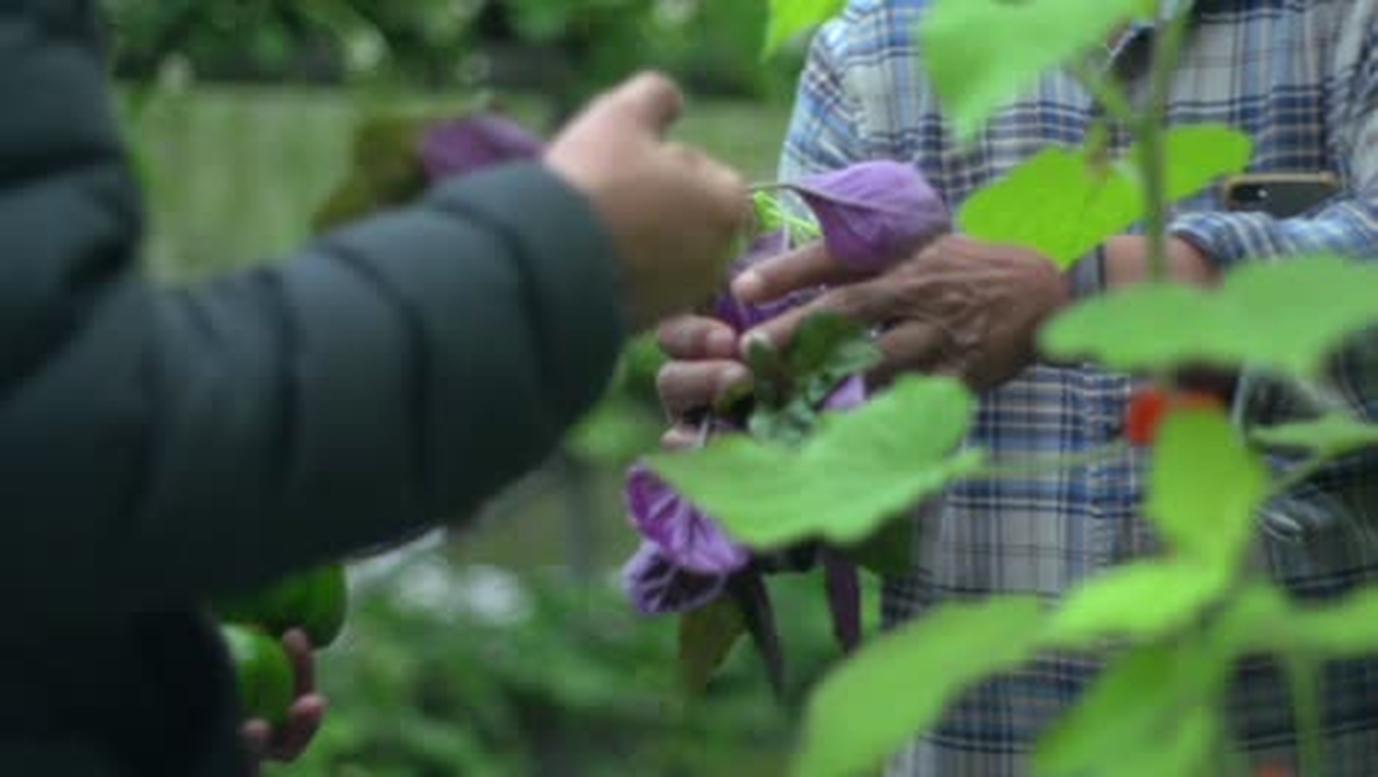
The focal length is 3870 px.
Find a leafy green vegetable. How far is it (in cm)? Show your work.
Pixel: (831, 469)
Endpoints: (696, 504), (970, 422)
Span in the image = sqrt((970 - 696)^2 + (504 - 422)^2) = 286 px
Real span ≈ 11.5 cm
Depth = focal length * real span / span in the image = 3870 * 11.5 / 286 = 155.6 cm
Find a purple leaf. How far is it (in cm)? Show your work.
Pixel: (875, 213)
Endpoints: (790, 186), (949, 222)
Span in the image = sqrt((949 - 790)^2 + (222 - 186)^2) = 163 px
Real span ≈ 7.6 cm
Depth = focal length * real span / span in the image = 3870 * 7.6 / 163 = 180.4 cm
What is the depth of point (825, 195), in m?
1.82
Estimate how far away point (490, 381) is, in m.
1.50
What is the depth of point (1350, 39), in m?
2.19
